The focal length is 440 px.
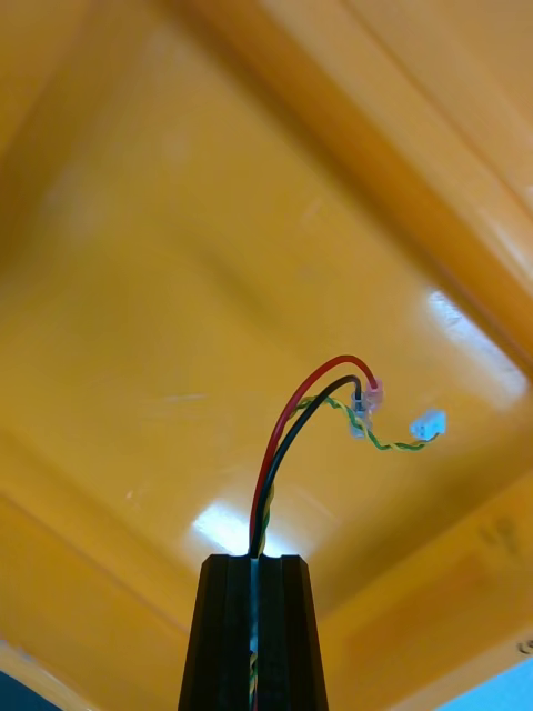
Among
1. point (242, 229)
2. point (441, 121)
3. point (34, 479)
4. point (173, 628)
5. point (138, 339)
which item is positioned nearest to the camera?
point (441, 121)

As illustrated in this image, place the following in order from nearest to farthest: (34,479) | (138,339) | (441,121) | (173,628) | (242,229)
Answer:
(441,121) < (242,229) < (138,339) < (34,479) < (173,628)

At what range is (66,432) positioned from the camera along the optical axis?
0.246 m

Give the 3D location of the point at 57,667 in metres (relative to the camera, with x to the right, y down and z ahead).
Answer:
(-0.112, 0.174, 0.242)

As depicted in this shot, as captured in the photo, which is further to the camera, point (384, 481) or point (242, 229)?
point (384, 481)

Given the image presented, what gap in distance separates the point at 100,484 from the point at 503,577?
0.218 m

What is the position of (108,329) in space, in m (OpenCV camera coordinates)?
(-0.075, -0.013, 0.222)

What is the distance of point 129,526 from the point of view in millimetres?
265

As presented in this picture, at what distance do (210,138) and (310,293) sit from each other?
82 millimetres

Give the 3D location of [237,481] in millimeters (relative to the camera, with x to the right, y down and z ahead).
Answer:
(-11, 72, 248)

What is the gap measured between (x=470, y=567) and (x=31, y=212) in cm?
28.2

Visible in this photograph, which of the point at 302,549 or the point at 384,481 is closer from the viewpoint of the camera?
the point at 384,481

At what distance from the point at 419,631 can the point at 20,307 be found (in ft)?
0.868

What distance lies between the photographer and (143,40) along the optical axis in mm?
179

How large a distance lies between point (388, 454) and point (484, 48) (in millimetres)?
188

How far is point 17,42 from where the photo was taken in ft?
0.593

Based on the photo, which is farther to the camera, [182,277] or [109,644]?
[109,644]

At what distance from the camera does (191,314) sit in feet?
0.711

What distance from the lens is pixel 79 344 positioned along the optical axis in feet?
0.744

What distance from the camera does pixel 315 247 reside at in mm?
202

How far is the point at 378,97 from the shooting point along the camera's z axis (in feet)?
0.411

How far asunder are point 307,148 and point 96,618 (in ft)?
0.946

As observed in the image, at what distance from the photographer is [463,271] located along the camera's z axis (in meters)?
0.184
